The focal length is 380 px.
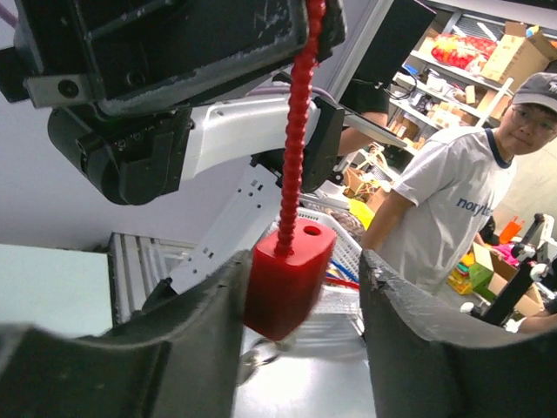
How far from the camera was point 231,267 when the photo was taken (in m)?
0.119

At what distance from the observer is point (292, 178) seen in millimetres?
109

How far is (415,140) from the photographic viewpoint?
14.248ft

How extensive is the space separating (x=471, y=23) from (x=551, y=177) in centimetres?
198.6

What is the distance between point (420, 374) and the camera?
63 mm

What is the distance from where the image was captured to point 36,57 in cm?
13.3

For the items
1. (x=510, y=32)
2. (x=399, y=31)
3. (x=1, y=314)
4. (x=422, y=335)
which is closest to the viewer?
(x=422, y=335)

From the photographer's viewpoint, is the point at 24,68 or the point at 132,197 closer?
the point at 24,68

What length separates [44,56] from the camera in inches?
5.13

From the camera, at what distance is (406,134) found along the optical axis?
4.420 m

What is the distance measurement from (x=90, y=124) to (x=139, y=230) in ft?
1.903

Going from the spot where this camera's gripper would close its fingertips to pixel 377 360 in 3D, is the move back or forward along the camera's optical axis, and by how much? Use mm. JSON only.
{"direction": "back", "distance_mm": 45}

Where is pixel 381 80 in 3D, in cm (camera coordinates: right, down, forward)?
(25.9, -32.1, 91.7)

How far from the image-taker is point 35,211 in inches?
26.63

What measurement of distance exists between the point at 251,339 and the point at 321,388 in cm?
15.2

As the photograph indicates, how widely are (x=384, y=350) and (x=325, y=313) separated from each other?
79.3 centimetres

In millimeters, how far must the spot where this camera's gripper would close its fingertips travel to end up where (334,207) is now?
1313

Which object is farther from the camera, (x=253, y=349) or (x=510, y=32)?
(x=510, y=32)

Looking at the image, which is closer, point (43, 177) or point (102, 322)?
point (102, 322)

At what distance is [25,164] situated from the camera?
62.9 centimetres

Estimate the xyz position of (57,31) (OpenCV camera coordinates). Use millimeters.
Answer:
(-75, -60, 133)

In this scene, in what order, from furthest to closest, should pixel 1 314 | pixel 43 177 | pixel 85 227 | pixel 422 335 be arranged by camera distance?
pixel 85 227 → pixel 43 177 → pixel 1 314 → pixel 422 335

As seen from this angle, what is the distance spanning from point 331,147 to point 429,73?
4.390 metres

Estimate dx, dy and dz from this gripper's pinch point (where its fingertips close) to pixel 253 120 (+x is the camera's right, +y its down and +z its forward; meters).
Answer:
(-0.032, -0.098, 0.188)

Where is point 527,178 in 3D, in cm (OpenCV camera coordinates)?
(270.2, -33.5, 382.5)

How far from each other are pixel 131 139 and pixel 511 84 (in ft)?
13.455

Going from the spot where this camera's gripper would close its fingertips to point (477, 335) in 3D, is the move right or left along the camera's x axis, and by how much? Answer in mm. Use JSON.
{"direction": "right", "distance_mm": 22}
